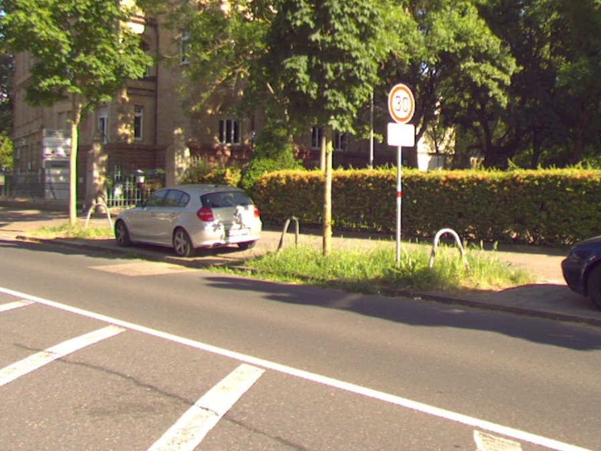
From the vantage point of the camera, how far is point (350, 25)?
11134 mm

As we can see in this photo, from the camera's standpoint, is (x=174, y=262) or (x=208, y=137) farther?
(x=208, y=137)

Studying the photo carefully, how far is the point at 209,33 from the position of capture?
2249cm

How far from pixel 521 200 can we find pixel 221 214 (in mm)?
6116

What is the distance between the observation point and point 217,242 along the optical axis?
13.7 m

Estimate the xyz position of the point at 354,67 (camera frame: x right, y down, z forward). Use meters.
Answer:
(0.91, -2.57, 11.02)

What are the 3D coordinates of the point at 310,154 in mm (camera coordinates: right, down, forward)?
(576, -3837, 37049)

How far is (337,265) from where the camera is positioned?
11.1 metres

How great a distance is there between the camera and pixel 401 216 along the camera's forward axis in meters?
15.9

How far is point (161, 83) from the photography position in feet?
114

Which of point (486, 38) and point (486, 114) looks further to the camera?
point (486, 114)

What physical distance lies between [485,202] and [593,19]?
1460 centimetres

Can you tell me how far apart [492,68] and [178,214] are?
44.7 feet

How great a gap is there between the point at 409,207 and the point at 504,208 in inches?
100

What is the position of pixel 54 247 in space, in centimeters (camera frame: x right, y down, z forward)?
(-600, 49, 1739)

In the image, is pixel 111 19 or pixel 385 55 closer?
pixel 385 55

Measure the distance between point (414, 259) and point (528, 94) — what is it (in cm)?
2271

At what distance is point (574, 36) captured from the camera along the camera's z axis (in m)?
27.9

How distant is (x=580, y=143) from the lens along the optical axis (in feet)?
109

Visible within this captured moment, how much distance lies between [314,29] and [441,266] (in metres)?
4.37

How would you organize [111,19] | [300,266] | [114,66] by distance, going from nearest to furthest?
[300,266] < [111,19] < [114,66]

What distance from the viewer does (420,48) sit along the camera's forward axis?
64.9 ft

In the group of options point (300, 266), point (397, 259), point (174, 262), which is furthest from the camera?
point (174, 262)
